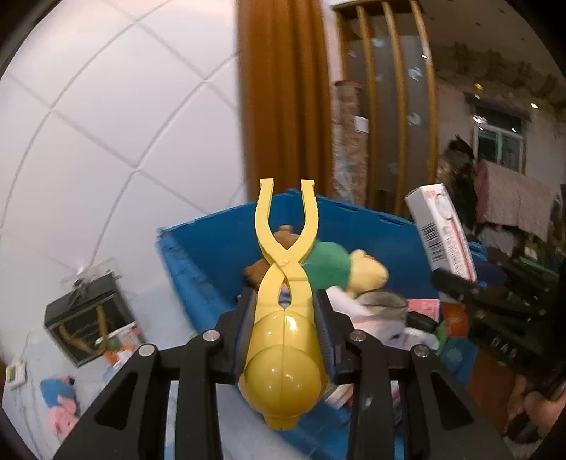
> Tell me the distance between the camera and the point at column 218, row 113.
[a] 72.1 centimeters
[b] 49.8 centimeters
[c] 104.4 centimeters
a
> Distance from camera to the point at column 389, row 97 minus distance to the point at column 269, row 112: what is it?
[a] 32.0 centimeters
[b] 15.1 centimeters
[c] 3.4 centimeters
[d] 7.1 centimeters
a
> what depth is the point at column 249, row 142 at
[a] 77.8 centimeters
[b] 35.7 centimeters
a
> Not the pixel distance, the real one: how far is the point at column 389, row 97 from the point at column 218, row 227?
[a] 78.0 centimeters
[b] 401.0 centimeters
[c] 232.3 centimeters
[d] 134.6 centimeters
d
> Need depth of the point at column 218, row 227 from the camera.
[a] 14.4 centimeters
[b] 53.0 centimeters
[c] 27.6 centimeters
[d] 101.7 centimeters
b
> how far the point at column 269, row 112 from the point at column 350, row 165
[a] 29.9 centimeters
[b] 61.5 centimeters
b
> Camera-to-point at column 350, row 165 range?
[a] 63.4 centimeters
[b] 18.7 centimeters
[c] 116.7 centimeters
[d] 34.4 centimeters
c
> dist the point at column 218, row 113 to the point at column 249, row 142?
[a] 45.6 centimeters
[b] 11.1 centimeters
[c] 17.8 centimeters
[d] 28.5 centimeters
c
